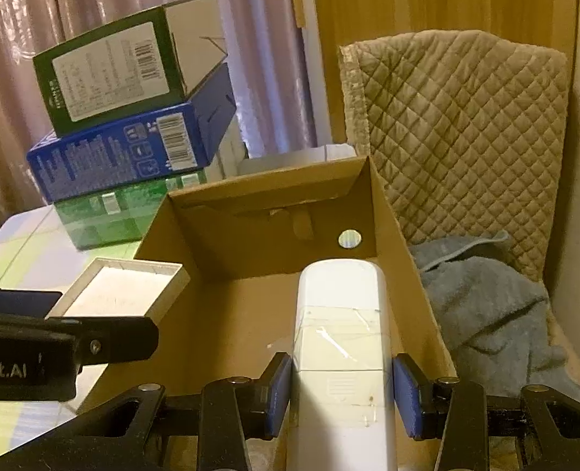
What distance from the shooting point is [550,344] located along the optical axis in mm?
603

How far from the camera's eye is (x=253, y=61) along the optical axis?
4.697ft

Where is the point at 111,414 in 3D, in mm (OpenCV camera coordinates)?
(-42, 39, 79)

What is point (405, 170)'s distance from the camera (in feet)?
2.161

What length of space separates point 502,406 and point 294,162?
631 millimetres

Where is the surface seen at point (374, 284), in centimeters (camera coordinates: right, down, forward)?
(3.3, 1.9, 15.7)

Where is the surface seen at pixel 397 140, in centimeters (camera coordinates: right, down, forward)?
(17.4, -15.9, 64.3)

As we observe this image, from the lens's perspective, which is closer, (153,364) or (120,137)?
(153,364)

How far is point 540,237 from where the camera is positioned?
2.336 ft

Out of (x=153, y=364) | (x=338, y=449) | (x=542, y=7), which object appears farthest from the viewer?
(x=542, y=7)

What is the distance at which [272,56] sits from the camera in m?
1.417

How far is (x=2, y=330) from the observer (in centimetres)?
9.1

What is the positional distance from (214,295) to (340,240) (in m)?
0.155

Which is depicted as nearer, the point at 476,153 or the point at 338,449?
the point at 338,449

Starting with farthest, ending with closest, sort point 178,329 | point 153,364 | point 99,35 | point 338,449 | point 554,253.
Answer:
point 554,253 → point 99,35 → point 178,329 → point 153,364 → point 338,449

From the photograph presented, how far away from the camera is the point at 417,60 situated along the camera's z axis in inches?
22.99

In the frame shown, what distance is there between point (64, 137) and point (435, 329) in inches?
20.52

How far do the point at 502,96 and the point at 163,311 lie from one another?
64.6 centimetres

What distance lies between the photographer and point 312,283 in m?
0.161

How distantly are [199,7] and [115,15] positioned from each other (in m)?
1.010

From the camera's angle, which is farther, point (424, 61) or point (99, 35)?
point (424, 61)

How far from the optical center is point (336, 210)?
41.7 centimetres

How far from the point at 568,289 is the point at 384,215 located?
0.717 meters
